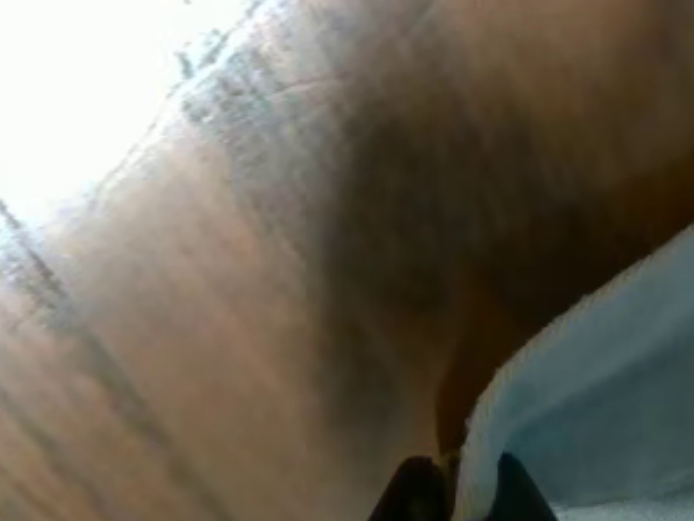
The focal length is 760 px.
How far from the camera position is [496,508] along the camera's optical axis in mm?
78

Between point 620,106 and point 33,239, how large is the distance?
0.066m

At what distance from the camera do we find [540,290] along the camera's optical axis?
8.8 centimetres

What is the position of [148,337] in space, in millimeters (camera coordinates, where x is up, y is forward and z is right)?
(-9, 97, -23)

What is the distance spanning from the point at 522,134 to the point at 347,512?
0.202 ft

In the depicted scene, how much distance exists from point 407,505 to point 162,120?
4.7 centimetres

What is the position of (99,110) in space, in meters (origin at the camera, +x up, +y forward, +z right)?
(0.015, 0.082, -0.025)

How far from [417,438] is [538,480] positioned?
0.056 feet

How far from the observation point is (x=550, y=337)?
86 mm

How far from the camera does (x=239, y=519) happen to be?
0.113 m

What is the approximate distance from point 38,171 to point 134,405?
3.3cm

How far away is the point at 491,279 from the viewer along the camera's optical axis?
0.087 meters

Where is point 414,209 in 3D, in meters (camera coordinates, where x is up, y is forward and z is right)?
(0.006, 0.084, 0.008)

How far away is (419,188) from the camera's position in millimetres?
82

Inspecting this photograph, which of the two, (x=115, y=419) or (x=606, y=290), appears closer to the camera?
(x=606, y=290)

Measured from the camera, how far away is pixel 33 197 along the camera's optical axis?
0.088m

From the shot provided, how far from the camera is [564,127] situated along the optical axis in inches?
3.02

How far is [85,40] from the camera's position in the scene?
0.255 ft

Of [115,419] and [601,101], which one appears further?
[115,419]
